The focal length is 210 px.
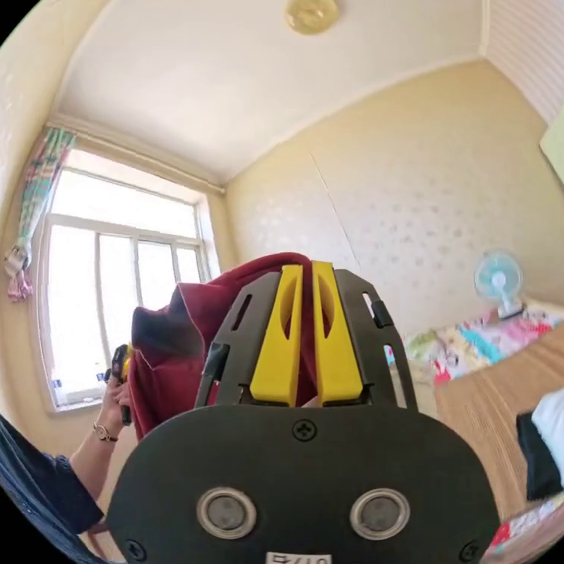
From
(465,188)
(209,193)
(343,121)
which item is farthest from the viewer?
(209,193)

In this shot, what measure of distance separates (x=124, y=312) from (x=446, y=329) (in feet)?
12.568

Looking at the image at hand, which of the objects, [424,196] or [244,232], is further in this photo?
[244,232]

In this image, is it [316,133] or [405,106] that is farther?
[316,133]

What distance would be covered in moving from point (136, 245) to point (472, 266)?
14.230 feet

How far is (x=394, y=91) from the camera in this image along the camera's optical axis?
2.096 metres

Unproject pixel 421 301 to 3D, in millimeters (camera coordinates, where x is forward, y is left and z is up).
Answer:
(2120, -1640, -246)

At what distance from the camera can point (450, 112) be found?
5.548ft

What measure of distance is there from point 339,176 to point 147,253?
9.750 ft

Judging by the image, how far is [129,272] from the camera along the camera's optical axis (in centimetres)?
238.0

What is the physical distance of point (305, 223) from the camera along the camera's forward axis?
2.933 m

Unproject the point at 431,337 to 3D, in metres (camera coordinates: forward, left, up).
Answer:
(1.781, -1.531, -0.605)

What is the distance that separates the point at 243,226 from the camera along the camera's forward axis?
358.1cm

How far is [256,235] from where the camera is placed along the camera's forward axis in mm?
3411

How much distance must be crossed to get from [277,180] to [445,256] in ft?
9.036

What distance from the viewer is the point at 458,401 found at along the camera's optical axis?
2.694ft

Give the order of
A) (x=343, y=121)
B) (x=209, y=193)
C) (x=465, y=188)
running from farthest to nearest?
(x=209, y=193), (x=343, y=121), (x=465, y=188)

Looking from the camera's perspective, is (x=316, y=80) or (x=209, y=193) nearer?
(x=316, y=80)

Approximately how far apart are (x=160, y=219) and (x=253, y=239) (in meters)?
1.618

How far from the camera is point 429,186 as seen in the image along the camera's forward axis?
2012mm

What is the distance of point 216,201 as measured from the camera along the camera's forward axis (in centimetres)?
377.8

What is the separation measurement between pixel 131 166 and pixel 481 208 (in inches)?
187.97

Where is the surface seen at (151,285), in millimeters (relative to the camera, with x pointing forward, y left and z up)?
(2618, 1807, -65)
